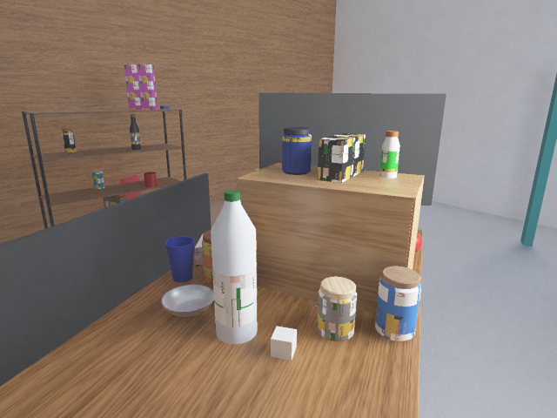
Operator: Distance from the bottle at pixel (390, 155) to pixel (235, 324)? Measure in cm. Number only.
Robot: 54.6
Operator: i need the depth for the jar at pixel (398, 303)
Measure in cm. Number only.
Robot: 73.3
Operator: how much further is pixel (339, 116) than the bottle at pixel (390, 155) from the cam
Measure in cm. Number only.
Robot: 23.1
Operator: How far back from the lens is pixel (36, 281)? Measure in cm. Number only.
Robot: 95.7
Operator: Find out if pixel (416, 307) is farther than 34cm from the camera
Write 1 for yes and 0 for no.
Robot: 1
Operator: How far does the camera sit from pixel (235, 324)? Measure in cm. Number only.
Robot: 73.9
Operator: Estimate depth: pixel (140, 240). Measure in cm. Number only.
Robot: 130.9
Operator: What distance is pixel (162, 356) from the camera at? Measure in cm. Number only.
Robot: 71.6
